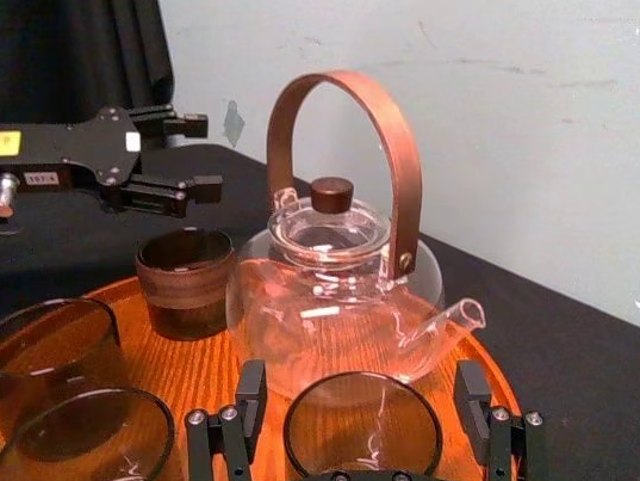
(1) Checking: how far is the spot at pixel (x=601, y=472) from my camera right now?
(a) 47.2 centimetres
(b) 93.8 centimetres
(c) 23.7 centimetres
(d) 11.9 centimetres
Solution: (c) 23.7 centimetres
(2) How much further from the lens than the spot at pixel (x=298, y=350) is the spot at pixel (x=564, y=193)?
(a) 6.8 centimetres
(b) 29.8 centimetres
(c) 11.1 centimetres
(d) 18.2 centimetres
Solution: (c) 11.1 centimetres
(3) Ranking the spot at pixel (x=79, y=272) and the spot at pixel (x=33, y=458) by distance from the camera, which comes out farther?
(a) the spot at pixel (x=33, y=458)
(b) the spot at pixel (x=79, y=272)
Solution: (b) the spot at pixel (x=79, y=272)
(4) Taking depth into account, what's the distance between the spot at pixel (x=298, y=350) and the spot at pixel (x=564, y=193)?
(a) 39.9 centimetres
(b) 25.9 centimetres
Solution: (b) 25.9 centimetres
(5) How far is the spot at pixel (x=79, y=272) from the spot at pixel (x=33, y=458)?
(a) 26.6 centimetres
(b) 106.6 centimetres
(c) 42.3 centimetres
(d) 67.2 centimetres
Solution: (a) 26.6 centimetres
